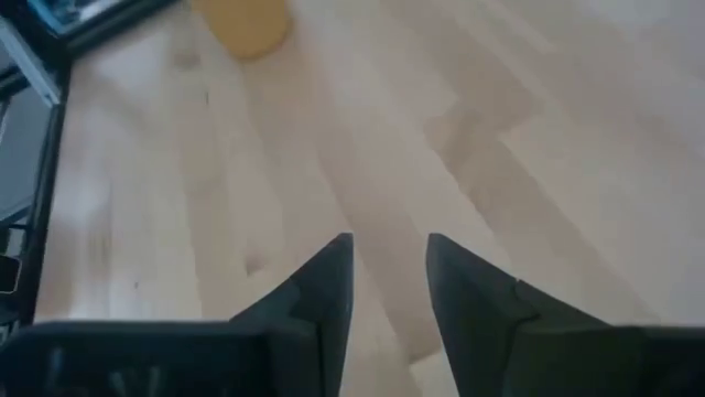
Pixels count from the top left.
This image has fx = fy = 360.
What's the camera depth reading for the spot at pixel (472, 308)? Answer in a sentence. It's about 2.9 inches away.
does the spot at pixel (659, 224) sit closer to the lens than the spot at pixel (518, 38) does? Yep
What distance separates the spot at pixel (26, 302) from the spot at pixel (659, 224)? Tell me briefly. Approximately 21.8 inches.
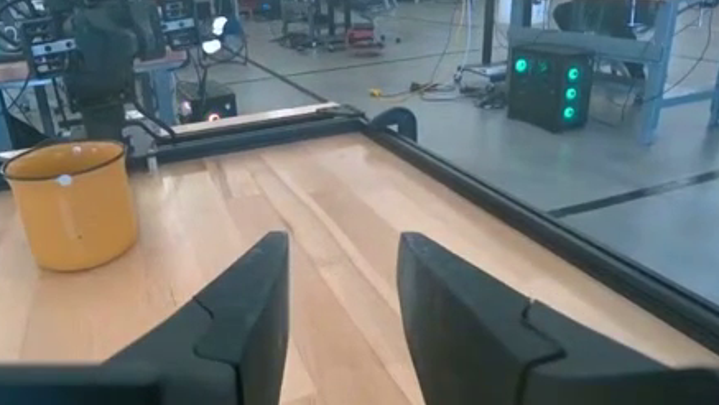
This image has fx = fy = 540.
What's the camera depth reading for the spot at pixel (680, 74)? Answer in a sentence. It's about 151.2 inches away.
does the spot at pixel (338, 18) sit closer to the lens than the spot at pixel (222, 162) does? Nope
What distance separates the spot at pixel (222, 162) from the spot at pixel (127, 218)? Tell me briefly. Approximately 9.7 inches.
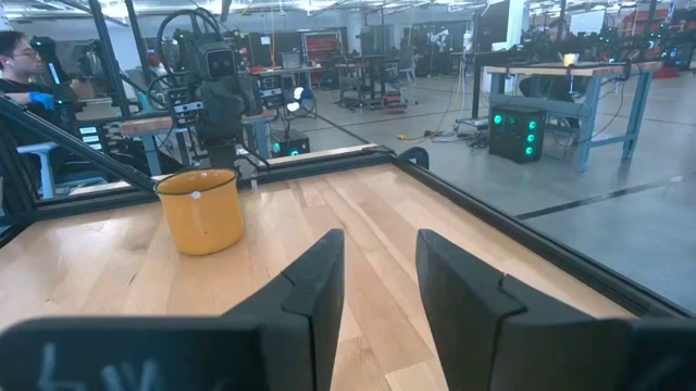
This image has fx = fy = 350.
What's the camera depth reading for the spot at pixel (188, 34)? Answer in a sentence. It's about 23.4 inches away.
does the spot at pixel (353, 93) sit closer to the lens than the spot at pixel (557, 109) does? Nope
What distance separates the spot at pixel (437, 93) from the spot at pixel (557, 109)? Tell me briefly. Approximately 76.0 inches.
